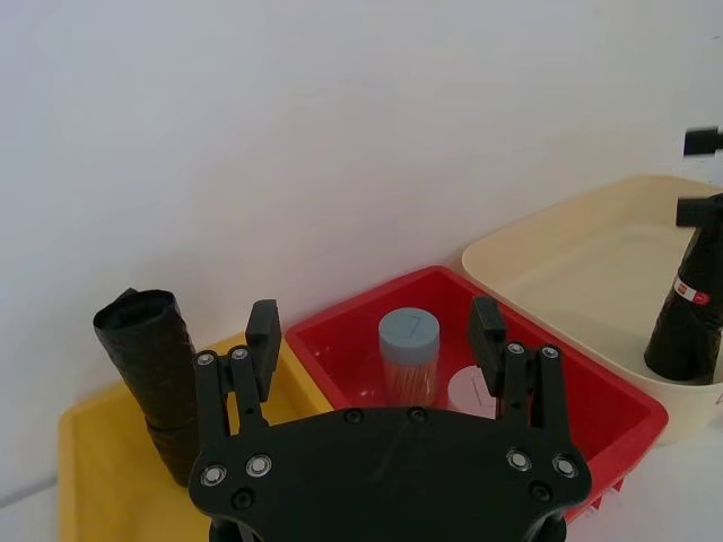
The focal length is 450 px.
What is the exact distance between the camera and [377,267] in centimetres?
43.6

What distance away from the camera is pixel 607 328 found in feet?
1.590

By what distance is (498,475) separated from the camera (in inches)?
3.91

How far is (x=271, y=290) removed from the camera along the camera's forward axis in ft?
1.254

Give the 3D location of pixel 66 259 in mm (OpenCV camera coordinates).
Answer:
(-194, -9, 291)

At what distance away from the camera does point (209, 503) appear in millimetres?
97

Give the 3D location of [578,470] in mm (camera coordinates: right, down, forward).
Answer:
(50, 46, 101)

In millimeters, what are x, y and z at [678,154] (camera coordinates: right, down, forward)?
(446, -166, 615)

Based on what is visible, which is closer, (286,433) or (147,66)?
(286,433)

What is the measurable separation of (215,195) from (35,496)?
0.294m

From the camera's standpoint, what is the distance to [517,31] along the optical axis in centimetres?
40.0

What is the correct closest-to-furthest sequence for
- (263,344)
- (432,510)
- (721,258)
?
(432,510)
(263,344)
(721,258)

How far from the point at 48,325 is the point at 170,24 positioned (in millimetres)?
220

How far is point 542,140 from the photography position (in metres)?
0.482

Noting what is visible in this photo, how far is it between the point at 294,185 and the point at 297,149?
0.028 metres

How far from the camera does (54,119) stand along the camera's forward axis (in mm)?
259

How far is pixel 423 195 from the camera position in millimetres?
434

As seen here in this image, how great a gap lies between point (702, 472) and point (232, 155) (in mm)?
430

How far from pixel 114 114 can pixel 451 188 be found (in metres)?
0.301

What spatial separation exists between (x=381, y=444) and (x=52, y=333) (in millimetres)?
305

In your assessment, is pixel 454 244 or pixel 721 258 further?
pixel 454 244

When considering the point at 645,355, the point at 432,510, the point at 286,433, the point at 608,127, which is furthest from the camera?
the point at 608,127

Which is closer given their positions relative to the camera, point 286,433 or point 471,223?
point 286,433
